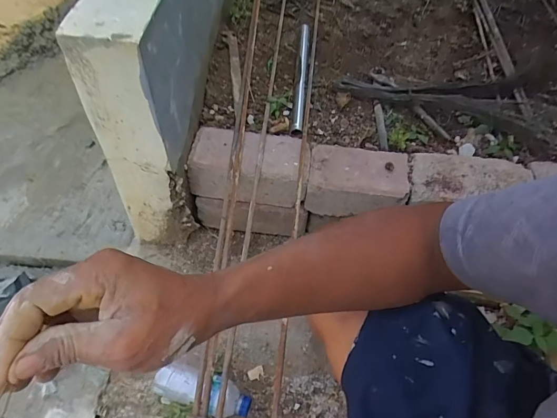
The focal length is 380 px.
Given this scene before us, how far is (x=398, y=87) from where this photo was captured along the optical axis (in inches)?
29.63

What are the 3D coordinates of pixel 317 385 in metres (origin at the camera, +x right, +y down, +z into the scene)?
(0.067, 0.307, 0.662)

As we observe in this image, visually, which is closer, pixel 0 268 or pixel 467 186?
pixel 467 186

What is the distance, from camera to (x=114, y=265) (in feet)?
0.748

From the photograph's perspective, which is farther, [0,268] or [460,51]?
[460,51]

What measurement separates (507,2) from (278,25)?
0.724 m

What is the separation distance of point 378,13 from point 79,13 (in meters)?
0.846

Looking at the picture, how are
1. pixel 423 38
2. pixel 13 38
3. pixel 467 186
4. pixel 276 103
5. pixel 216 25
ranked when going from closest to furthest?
pixel 467 186
pixel 276 103
pixel 216 25
pixel 423 38
pixel 13 38

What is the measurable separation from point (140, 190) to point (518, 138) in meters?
0.682

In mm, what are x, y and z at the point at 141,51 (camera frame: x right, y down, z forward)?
(-150, -172, 419)

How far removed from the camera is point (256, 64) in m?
0.813

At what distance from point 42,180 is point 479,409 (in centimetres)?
91.0

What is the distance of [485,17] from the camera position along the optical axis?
1.010 meters

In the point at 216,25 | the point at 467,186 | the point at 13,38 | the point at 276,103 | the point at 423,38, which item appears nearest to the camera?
the point at 467,186

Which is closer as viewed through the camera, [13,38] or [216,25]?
[216,25]

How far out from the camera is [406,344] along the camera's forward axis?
0.360 m

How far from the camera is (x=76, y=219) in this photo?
2.628 feet

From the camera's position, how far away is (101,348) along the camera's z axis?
21.8 centimetres

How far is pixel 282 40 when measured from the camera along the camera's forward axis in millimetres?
879

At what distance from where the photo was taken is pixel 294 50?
864 mm

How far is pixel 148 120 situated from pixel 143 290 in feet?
1.037

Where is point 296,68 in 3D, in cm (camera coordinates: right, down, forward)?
(3.7, -29.7, 80.8)

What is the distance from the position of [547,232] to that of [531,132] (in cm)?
56.0
